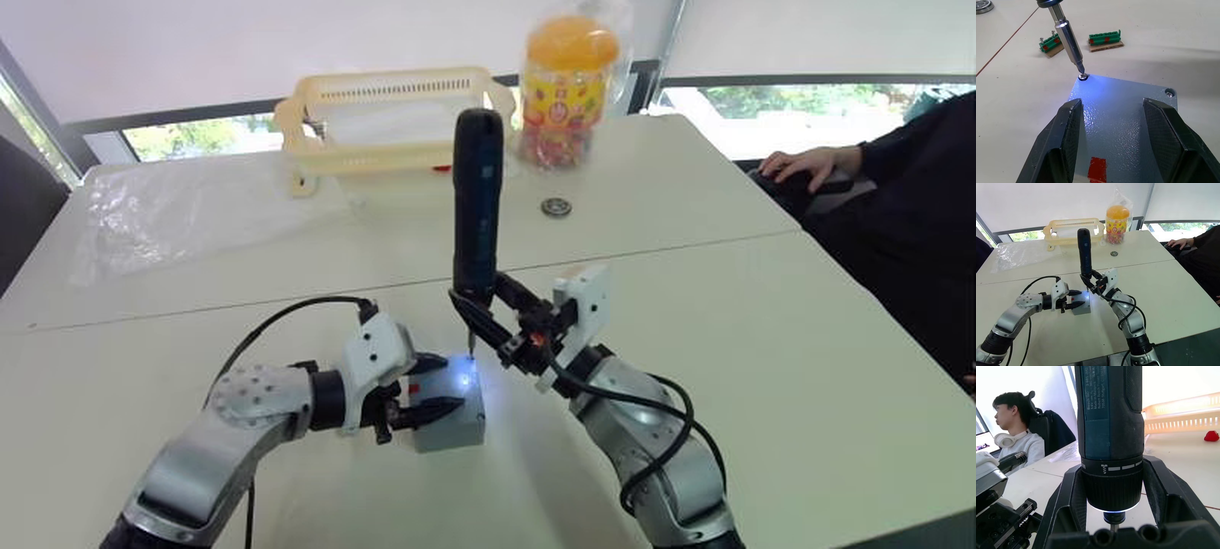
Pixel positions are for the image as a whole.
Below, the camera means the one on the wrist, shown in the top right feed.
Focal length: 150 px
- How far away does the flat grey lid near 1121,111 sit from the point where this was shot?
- 9.9cm
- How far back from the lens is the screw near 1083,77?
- 11.1cm
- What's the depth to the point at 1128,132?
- 9.1cm
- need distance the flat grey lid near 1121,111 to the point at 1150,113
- 1.9cm
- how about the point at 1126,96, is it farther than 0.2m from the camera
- no
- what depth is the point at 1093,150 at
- 8.8cm
